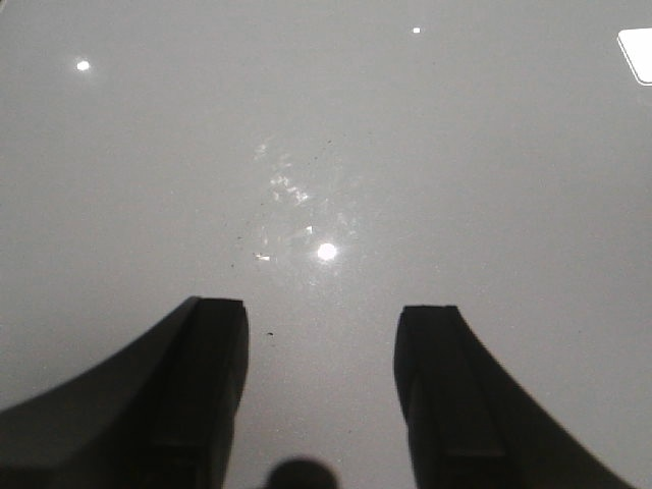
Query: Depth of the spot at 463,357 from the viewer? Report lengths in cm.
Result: ~9.5 cm.
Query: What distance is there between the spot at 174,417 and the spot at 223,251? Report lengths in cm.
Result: ~24.5 cm.
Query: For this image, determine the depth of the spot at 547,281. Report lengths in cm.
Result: ~29.0 cm.
